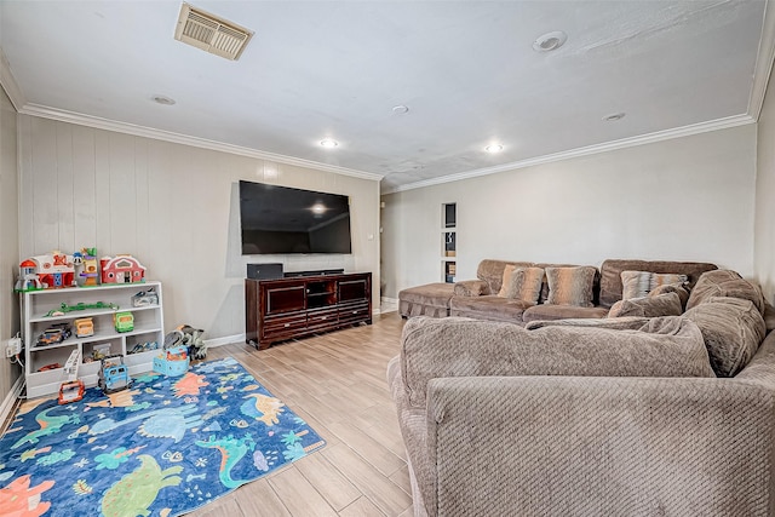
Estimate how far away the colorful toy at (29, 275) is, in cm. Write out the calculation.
Edge pixels: (29, 258), (29, 291)
True span ≈ 26.7 cm
Span in the image = 291 - 258 = 33 px
Focal length ≈ 320 px
Distance = focal length * true span / span in the image = 320 * 26.7 / 33 = 258.9 cm
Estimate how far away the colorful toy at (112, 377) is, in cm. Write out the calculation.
Edge pixels: (114, 356), (114, 392)
True span ≈ 29.7 cm
Span in the image = 392 - 356 = 36 px
Distance = focal length * true span / span in the image = 320 * 29.7 / 36 = 264.0 cm
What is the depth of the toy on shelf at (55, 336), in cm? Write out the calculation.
Edge pixels: (36, 339), (71, 332)
True span ≈ 29.9 cm
Span in the image = sqrt((71 - 36)^2 + (339 - 332)^2) = 36 px
Distance = focal length * true span / span in the image = 320 * 29.9 / 36 = 265.8 cm
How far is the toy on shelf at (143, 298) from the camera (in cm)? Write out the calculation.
Edge pixels: (131, 300), (158, 295)
True span ≈ 27.4 cm
Span in the image = sqrt((158 - 131)^2 + (300 - 295)^2) = 27 px
Distance = focal length * true span / span in the image = 320 * 27.4 / 27 = 324.7 cm
